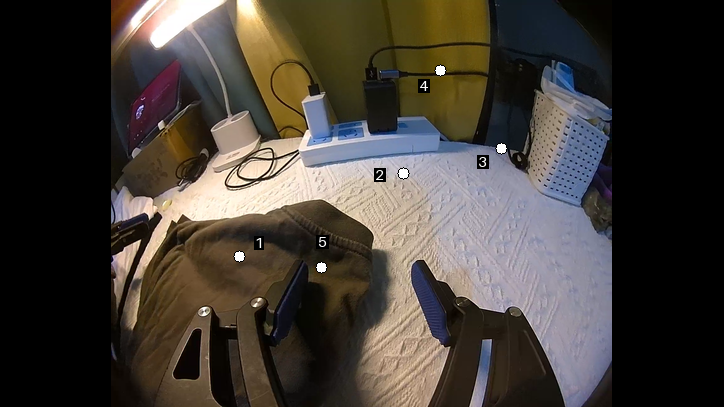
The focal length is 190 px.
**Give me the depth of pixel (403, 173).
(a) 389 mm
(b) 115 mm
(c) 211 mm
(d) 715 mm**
c

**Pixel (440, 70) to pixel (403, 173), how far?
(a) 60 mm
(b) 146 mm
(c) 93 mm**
b

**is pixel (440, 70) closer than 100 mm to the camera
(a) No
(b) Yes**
a

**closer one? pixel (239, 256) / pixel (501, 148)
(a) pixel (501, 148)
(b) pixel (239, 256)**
b

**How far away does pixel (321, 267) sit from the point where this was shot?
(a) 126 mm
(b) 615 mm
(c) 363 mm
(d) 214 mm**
a

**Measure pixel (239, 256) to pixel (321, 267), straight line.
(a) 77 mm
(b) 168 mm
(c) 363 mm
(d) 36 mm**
a

